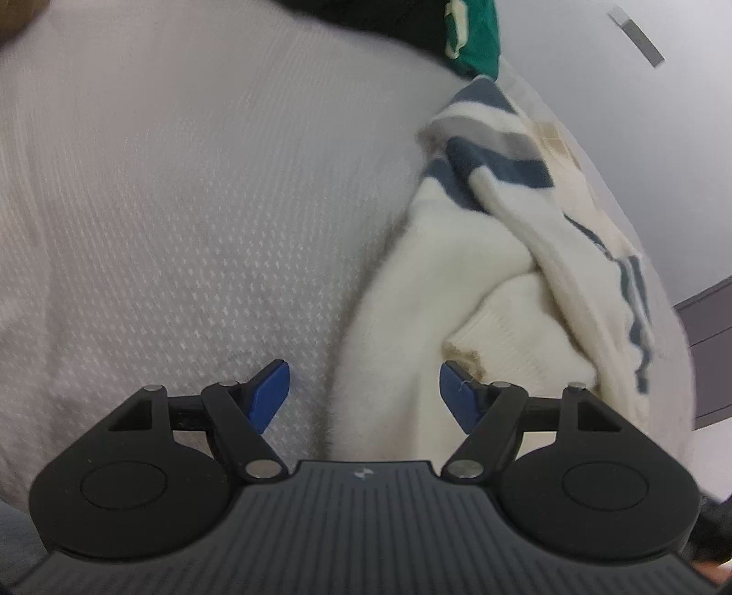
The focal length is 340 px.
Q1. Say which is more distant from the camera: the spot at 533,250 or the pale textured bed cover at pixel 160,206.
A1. the spot at 533,250

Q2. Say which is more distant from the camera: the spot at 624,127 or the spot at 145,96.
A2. the spot at 624,127

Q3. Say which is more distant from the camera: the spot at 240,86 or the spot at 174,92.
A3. the spot at 240,86

